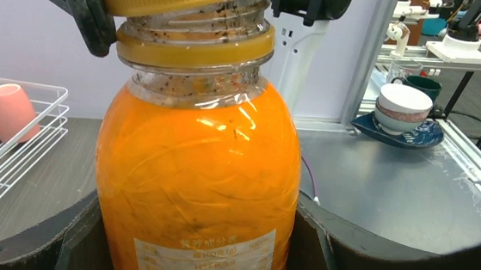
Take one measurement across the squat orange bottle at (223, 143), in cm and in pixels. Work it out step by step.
Physical size ~ 5.6 cm
Endpoints: (97, 145), (297, 143)
Apparent size = sqrt((297 - 97)**2 + (145 - 143)**2) = 200 px
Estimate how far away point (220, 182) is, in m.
0.080
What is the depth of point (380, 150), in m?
0.779
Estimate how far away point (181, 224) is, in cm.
8.3
